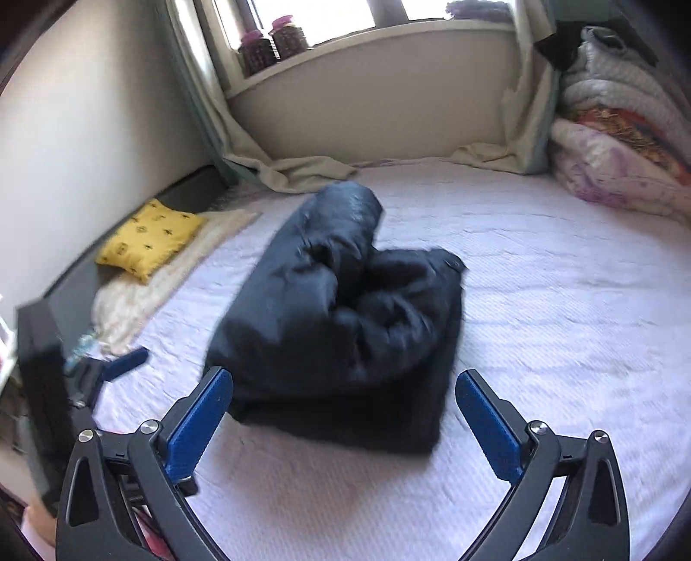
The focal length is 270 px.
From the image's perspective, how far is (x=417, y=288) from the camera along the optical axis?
0.657 feet

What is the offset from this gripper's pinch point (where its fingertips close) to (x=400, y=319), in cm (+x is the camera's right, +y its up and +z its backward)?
(3.7, 1.9, -5.8)

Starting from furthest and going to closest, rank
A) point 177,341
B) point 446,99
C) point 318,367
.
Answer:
1. point 446,99
2. point 177,341
3. point 318,367

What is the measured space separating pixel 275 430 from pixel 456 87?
3.358ft

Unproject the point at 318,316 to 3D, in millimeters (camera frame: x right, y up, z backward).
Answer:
(-18, -13, -168)

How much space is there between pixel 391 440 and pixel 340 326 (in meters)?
0.147

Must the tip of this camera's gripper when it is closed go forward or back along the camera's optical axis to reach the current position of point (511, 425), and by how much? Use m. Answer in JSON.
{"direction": "back", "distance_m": 0.059}

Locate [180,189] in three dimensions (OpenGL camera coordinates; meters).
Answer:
(-0.762, 0.489, -0.975)

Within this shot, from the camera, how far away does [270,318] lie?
0.185 m

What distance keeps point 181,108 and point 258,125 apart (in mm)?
465

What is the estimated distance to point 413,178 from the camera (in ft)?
2.231

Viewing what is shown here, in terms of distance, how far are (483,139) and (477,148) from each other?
0.367 feet

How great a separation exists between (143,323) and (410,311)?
0.712 metres

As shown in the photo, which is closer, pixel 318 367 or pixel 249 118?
pixel 318 367

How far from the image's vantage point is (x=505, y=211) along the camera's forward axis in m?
0.442

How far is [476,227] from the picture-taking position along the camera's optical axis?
432mm

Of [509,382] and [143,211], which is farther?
[143,211]

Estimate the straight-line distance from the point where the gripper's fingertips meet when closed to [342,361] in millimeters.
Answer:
51

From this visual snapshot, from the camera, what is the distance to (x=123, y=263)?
65.3 cm

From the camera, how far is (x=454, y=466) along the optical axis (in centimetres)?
19.7

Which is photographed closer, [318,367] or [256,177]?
[318,367]

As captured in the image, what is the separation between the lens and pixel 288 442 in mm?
270

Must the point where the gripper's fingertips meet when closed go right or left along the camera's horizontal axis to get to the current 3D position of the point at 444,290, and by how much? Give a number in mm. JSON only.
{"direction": "right", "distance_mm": 78}

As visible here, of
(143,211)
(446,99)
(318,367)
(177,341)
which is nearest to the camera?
(318,367)

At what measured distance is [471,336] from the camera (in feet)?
0.989

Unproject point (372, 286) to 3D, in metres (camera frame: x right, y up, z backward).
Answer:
(0.022, 0.008, -0.227)

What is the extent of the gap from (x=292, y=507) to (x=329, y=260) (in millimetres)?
252
